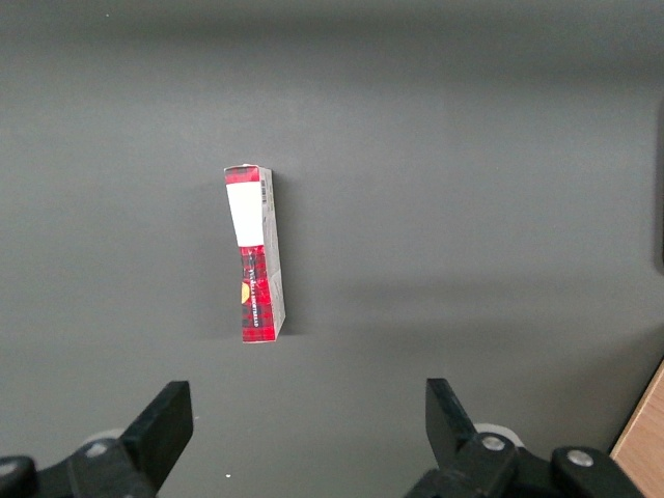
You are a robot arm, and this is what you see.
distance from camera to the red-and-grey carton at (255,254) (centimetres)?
Approx. 47.2 centimetres.
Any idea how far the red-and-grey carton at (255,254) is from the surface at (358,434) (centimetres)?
Approx. 31.8 centimetres.
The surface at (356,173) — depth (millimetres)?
Approx. 528 millimetres.
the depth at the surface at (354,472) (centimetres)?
Approx. 60.6 centimetres.
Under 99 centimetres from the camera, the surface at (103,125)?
Yes.
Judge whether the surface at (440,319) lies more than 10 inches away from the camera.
Yes.
